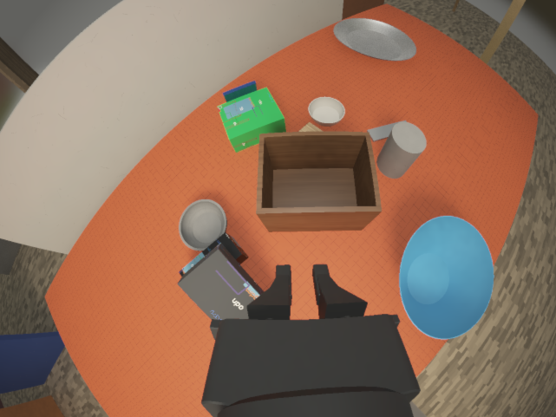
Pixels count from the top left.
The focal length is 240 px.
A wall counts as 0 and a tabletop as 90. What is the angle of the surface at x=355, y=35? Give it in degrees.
88°

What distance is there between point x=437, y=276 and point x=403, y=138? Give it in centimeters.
21.6cm

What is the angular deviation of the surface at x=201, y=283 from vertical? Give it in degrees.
65°

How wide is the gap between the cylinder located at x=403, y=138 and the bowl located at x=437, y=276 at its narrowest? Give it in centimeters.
8.9cm

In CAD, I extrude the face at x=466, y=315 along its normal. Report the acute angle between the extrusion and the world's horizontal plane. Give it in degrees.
30°

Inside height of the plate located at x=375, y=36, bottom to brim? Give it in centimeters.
2.3cm

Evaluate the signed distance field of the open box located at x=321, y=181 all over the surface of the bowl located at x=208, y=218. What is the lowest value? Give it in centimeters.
5.9cm

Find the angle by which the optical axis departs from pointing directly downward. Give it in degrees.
19°

